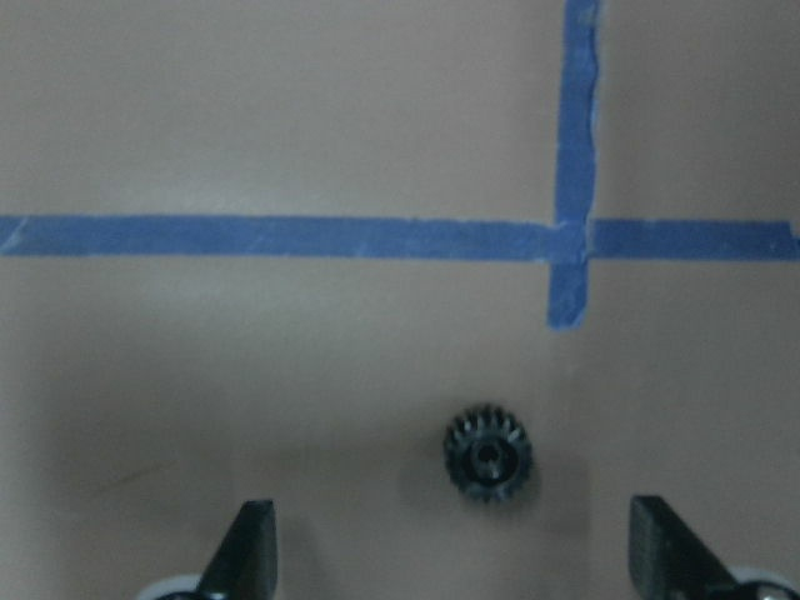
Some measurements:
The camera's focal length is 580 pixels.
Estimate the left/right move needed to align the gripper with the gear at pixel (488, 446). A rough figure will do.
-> 9 millimeters to the right
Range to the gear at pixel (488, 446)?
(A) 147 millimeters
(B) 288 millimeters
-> (A)
